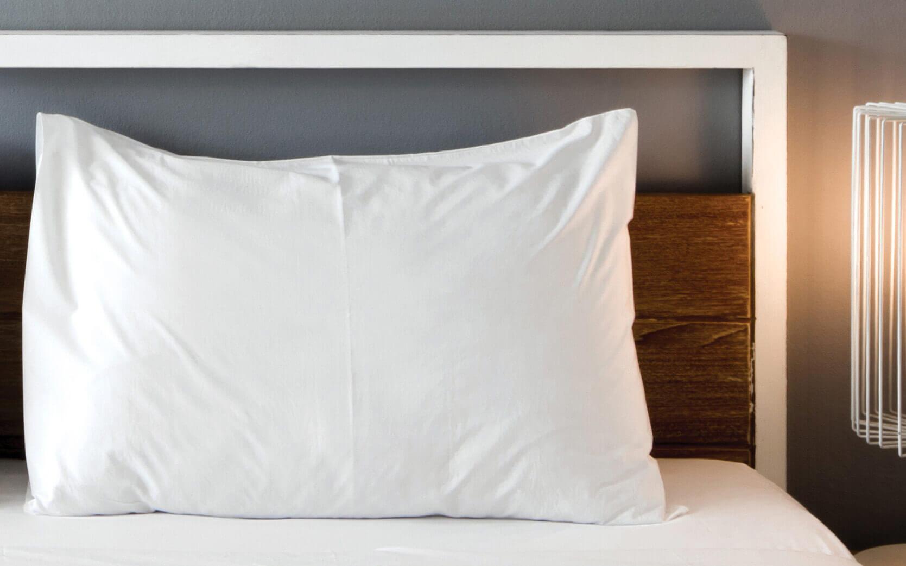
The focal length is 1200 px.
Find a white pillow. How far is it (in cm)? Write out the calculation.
Position in the image: (335, 332)
Edge pixels: (23, 327), (629, 337)
Size in the image = sqrt((629 - 23)^2 + (337 - 327)^2) = 606 px
True size ≈ 64.0 cm
Depth = focal length * true size / size in the image = 1200 * 64.0 / 606 = 126.7 cm
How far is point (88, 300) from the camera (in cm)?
129.2
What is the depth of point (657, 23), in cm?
156.3
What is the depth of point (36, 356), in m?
1.302
